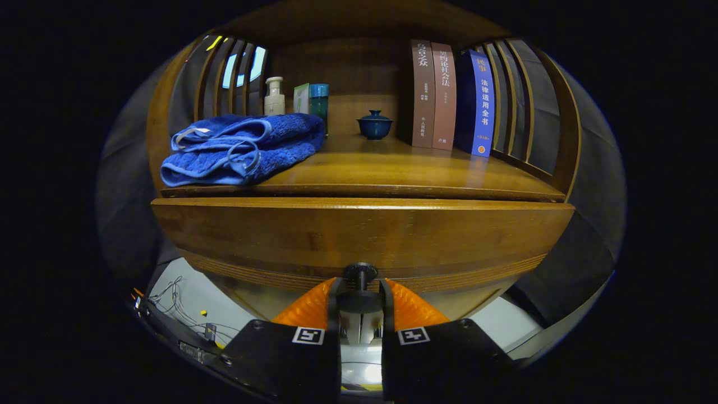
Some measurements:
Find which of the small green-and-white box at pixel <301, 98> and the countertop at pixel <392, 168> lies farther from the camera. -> small green-and-white box
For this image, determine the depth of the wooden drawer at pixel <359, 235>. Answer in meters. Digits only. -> 0.128
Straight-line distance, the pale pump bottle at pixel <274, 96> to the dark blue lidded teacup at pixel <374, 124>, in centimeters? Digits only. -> 23.8
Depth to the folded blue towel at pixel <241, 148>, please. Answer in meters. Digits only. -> 0.128
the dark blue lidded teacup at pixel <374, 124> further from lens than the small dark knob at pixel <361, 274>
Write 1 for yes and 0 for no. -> 1
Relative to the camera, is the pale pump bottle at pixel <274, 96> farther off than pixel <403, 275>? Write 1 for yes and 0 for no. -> 1
